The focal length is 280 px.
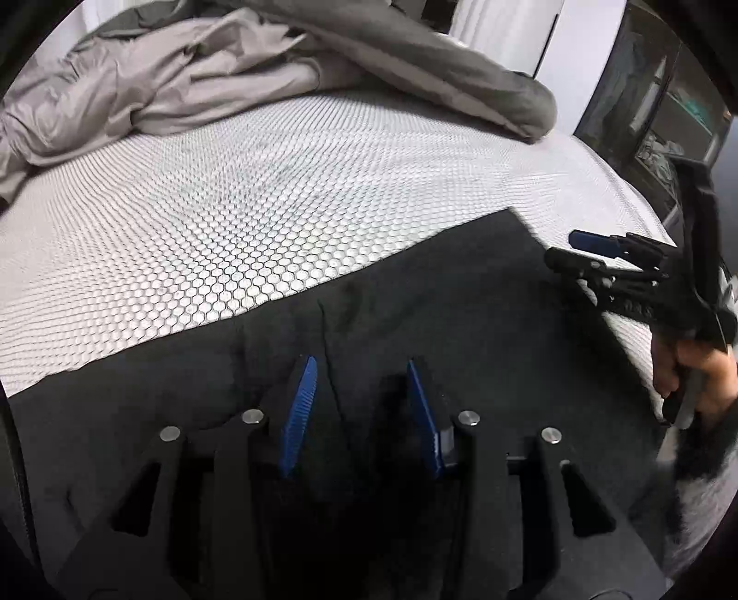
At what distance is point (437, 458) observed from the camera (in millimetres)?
66

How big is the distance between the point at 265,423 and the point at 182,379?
0.297 feet

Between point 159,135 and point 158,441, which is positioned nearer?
point 158,441

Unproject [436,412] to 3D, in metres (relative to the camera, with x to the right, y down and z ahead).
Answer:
(0.022, 0.036, 0.082)

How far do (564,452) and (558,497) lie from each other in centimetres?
1.7

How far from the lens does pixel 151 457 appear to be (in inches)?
2.00

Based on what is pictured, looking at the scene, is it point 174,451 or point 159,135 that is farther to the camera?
point 159,135

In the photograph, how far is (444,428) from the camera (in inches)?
2.88

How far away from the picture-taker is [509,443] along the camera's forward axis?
6.7 cm

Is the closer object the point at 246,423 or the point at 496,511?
the point at 496,511

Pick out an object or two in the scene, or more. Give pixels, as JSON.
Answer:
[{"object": "crumpled grey duvet", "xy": [207, 78]}, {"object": "mattress cover", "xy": [207, 221]}]

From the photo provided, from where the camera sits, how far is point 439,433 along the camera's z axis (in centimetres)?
7.2

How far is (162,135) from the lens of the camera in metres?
0.340

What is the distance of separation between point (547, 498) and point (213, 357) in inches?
6.33

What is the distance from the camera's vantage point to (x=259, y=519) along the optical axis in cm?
4.2

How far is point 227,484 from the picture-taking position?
0.050m

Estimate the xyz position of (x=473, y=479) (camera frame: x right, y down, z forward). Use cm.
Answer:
(2.6, 4.3, 5.4)

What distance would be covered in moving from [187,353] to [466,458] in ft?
0.493
